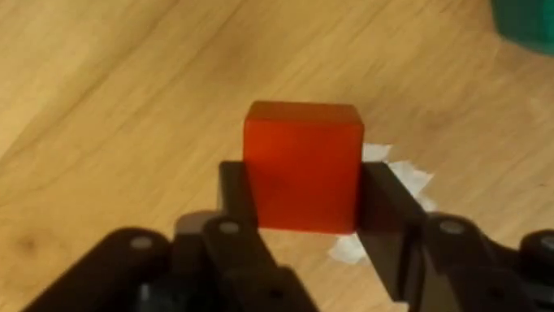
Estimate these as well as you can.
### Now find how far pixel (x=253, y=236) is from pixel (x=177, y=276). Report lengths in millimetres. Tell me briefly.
The distance of pixel (x=177, y=276) from pixel (x=253, y=236) is about 18 mm.

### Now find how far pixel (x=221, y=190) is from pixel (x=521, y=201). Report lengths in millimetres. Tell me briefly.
The distance of pixel (x=521, y=201) from pixel (x=221, y=190) is about 151 mm.

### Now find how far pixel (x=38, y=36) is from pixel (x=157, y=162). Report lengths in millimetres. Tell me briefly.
The distance of pixel (x=157, y=162) from pixel (x=38, y=36) is about 68 mm.

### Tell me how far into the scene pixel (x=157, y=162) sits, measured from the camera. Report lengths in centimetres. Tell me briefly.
Seen from the camera, pixel (x=157, y=162) lies at a depth of 23.6 cm.

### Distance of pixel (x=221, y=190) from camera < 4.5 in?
No.

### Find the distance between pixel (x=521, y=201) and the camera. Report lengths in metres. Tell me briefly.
In this image, the depth of pixel (x=521, y=201) is roughly 0.254 m.

